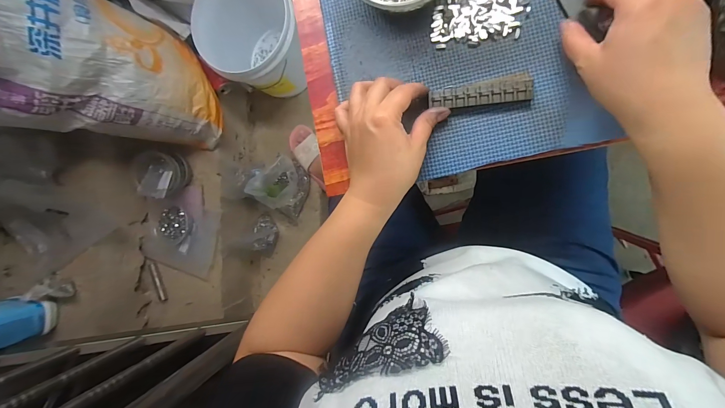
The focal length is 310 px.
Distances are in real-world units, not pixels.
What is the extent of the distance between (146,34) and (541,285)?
0.920m

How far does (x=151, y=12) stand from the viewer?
76.4cm

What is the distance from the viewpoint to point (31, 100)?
60.7 centimetres

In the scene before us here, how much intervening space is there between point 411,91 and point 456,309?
0.195 m

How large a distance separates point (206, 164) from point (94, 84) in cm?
33.1

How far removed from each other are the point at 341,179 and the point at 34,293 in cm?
104.5

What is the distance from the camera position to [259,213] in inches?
43.42

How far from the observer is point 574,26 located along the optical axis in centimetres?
27.4

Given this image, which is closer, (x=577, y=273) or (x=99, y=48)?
(x=577, y=273)

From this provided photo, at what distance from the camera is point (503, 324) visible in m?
0.216

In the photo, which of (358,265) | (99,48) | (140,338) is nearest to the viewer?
(358,265)

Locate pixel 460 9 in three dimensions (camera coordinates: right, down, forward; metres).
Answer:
(0.100, -0.198, 0.318)

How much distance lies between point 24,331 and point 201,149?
0.637 m

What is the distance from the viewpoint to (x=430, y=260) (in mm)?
406

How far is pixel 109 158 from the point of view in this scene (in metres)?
0.972

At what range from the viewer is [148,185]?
2.938 feet

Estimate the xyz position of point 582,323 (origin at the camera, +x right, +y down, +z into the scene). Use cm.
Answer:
(14.2, 7.7, 20.1)

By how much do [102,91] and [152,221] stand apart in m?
0.463

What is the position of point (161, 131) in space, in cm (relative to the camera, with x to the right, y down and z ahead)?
(-52.5, -18.9, 81.3)

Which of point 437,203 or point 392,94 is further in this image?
point 437,203

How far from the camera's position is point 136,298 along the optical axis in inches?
40.26

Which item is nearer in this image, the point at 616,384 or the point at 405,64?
the point at 616,384

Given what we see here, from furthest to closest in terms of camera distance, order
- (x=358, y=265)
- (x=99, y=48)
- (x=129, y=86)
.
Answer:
(x=129, y=86) → (x=99, y=48) → (x=358, y=265)
